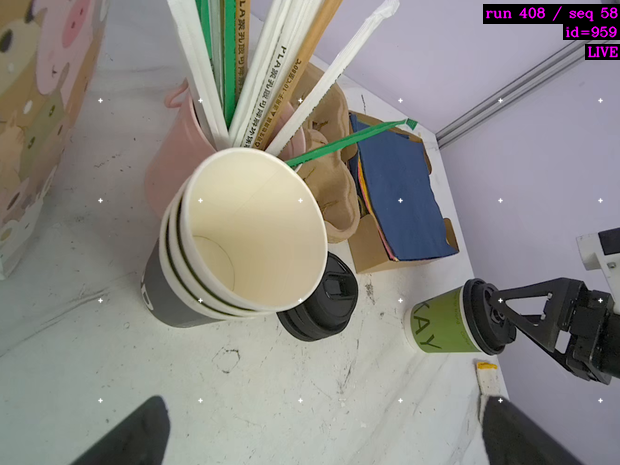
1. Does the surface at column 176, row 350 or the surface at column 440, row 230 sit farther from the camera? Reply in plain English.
The surface at column 440, row 230 is the farther one.
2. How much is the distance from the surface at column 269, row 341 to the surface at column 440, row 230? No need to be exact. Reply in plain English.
Approximately 340 millimetres.
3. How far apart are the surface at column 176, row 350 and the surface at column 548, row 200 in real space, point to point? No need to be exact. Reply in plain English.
725 millimetres or so.
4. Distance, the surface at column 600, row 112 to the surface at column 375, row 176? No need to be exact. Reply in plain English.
It's about 509 millimetres.
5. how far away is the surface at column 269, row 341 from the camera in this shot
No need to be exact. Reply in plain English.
The depth is 313 millimetres.
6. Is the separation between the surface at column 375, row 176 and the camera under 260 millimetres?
No.
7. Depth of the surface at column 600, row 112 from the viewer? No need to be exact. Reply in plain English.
Its depth is about 570 millimetres.
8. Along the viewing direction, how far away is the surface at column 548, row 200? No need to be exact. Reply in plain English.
About 624 millimetres from the camera.
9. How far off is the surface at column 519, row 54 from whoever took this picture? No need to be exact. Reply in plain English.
Roughly 611 millimetres from the viewpoint.
